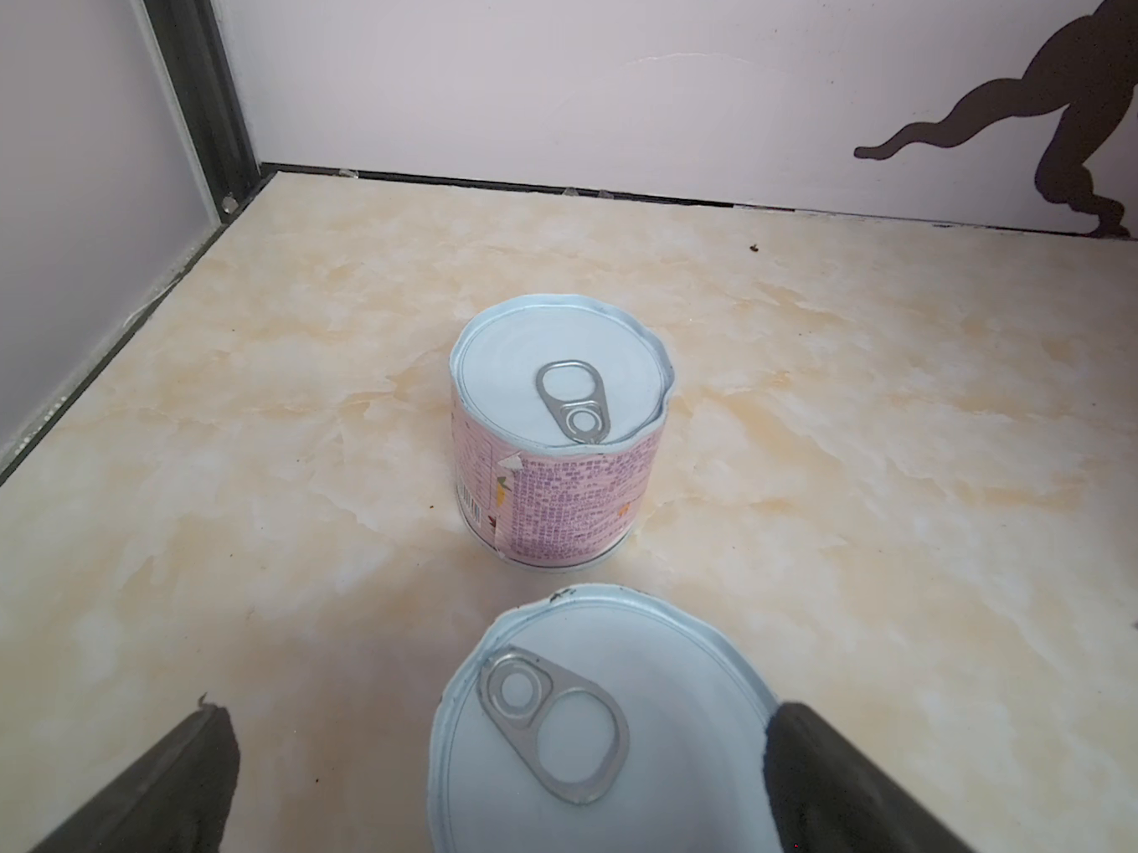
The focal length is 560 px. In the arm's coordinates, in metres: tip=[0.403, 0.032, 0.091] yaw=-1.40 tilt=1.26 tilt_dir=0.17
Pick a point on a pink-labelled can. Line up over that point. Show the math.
Pink-labelled can: at (558, 455)
Going straight down, the gripper lands at: (489, 784)
Gap right in the image: about 0.020 m
Gap up in the image: about 0.078 m
Image right, in the arm's axes = (cos(yaw), sin(yaw)) = (cos(-1.40), sin(-1.40)) = (0.170, -0.985)
Image up, in the arm's axes = (-sin(yaw), cos(yaw)) = (0.985, 0.170)
Move = gap right * image right + gap up * image up = 0.020 * (0.170, -0.985) + 0.078 * (0.985, 0.170) = (0.080, -0.006) m
Goal = tip + move = (0.403, 0.032) + (0.080, -0.006) = (0.483, 0.026) m
Length of the move = sqrt(0.080^2 + (-0.006)^2) = 0.080 m
Already lined up (within 0.02 m)? 0.080 >= 0.02, so no
